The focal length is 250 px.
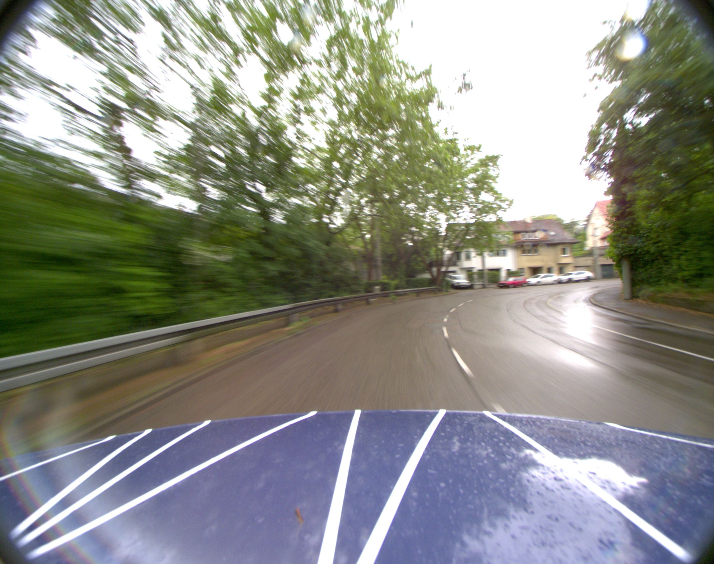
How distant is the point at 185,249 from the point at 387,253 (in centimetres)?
2987

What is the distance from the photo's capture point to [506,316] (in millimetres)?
11835

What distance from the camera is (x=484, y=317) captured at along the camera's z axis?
11.5 metres

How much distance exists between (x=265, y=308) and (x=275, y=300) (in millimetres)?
846

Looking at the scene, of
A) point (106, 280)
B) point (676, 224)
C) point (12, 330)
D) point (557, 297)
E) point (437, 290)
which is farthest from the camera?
point (557, 297)

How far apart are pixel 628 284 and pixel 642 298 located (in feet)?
2.92

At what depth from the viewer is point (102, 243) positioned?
5027 mm

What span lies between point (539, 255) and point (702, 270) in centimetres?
3284

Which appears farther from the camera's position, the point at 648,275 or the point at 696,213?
the point at 648,275

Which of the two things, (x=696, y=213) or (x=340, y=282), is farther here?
(x=340, y=282)

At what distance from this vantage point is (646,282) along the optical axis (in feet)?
39.7

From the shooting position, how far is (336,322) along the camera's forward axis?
33.5 feet

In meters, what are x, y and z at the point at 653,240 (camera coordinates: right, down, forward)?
(13.42, -2.03, 11.40)

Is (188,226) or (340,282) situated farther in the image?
(340,282)

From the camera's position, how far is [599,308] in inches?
485

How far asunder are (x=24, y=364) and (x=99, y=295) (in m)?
1.67

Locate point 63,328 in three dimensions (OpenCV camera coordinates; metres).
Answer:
(-5.16, 0.76, 4.38)

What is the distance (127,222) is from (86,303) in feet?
9.10

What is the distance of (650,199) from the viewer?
35.4 feet

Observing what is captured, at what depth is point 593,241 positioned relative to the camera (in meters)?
43.4

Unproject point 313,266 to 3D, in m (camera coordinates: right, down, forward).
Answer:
(-2.33, -0.92, 12.86)

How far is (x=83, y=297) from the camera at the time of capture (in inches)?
190

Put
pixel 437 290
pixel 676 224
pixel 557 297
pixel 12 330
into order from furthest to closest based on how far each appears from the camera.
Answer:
pixel 557 297
pixel 437 290
pixel 676 224
pixel 12 330
